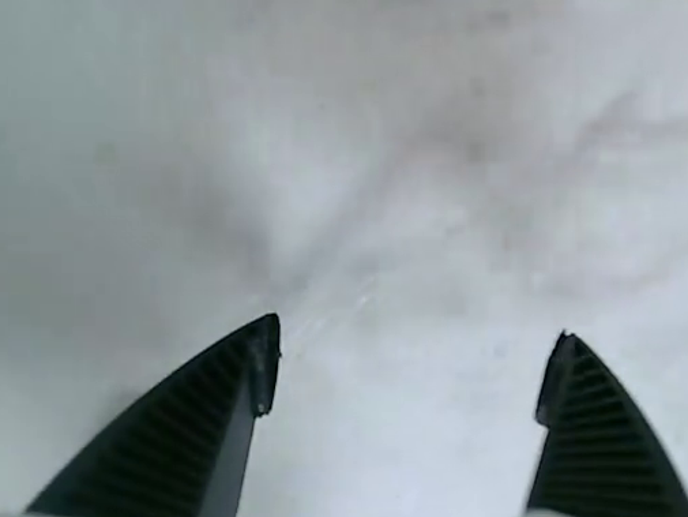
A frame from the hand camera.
Input: Which is closer: pixel (608, 218), pixel (511, 478)?
A: pixel (608, 218)
B: pixel (511, 478)
Output: A
Input: Tell me the distance from the viewpoint to pixel (236, 32).
A: 20 cm
B: 13 cm
C: 33 cm
Output: B
Input: Farther one, pixel (615, 400) or pixel (623, 311)?
A: pixel (623, 311)
B: pixel (615, 400)
Output: A
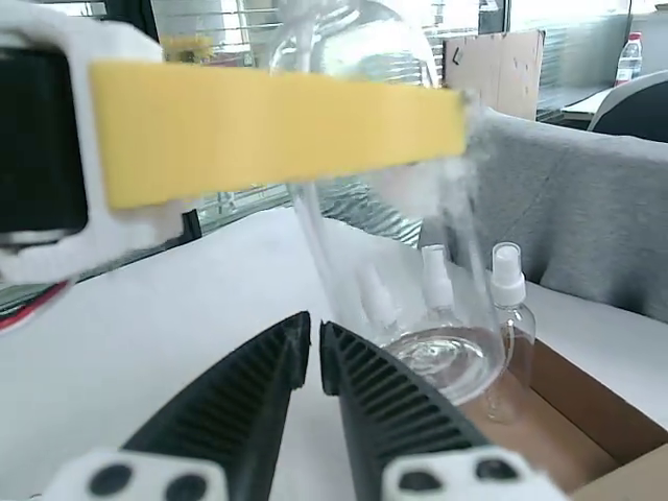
Input: Which is closer: pixel (309, 458), pixel (132, 412)?
A: pixel (132, 412)
B: pixel (309, 458)
Output: B
Input: Tell me the distance from the viewpoint to pixel (387, 444).
A: 9 cm
B: 5 cm
C: 3 cm
D: 2 cm
Output: A
Input: Farther one, pixel (123, 225) or pixel (262, 357)?
A: pixel (262, 357)
B: pixel (123, 225)
Output: A
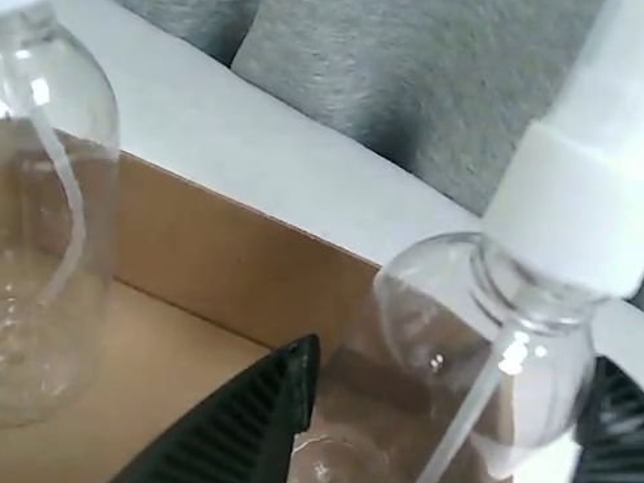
Input: Which is closer: pixel (203, 385), pixel (171, 82)?
A: pixel (171, 82)
B: pixel (203, 385)
Output: B
Input: Tell me the distance from the viewpoint to pixel (527, 64).
A: 26 cm
B: 45 cm
Output: A
Input: Farther one, pixel (320, 103) or pixel (78, 461)?
A: pixel (320, 103)
B: pixel (78, 461)
Output: A
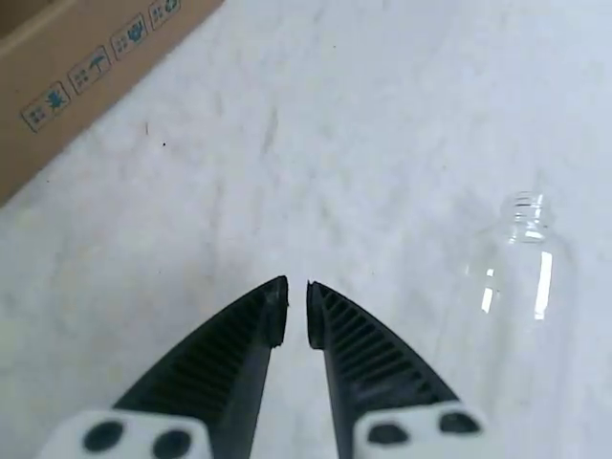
Input: Which is closer: pixel (361, 390), pixel (59, 25)?
A: pixel (59, 25)
B: pixel (361, 390)
Output: B
Input: Tell me the distance from the viewpoint to pixel (529, 154).
A: 100 cm
B: 48 cm
C: 206 cm
D: 23 cm
Output: D
Input: Farther one, pixel (149, 348) or pixel (536, 154)?
A: pixel (149, 348)
B: pixel (536, 154)
Output: B
